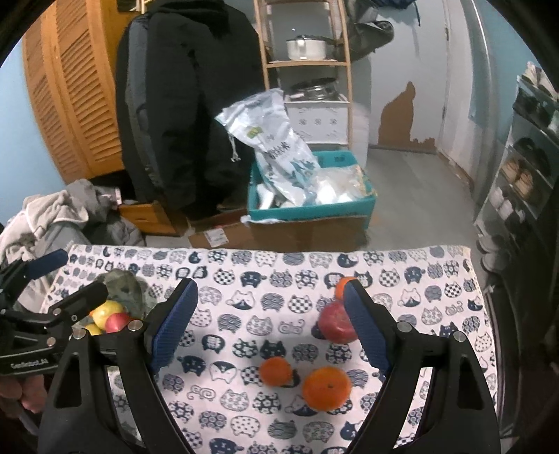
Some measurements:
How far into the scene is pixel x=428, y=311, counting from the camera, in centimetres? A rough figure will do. 29 centimetres
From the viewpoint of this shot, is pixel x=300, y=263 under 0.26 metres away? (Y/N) N
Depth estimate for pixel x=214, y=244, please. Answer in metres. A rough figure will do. 0.83 metres
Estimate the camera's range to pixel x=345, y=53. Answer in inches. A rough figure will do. 20 inches
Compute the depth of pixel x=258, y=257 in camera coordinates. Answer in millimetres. 408 millimetres
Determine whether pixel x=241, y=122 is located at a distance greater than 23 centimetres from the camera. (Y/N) Y
